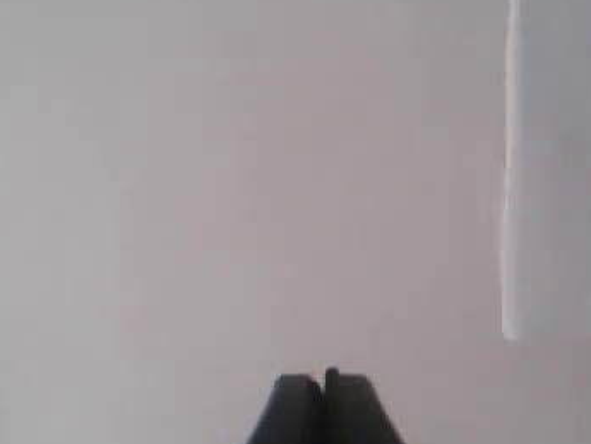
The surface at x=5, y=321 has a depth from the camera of 8.7 inches.
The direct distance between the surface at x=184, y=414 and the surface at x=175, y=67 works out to 3.5 inches.
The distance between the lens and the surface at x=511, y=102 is 8.4 inches.
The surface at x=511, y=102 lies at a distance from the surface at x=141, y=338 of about 4.4 inches.
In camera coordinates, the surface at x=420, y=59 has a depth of 8.4 inches.
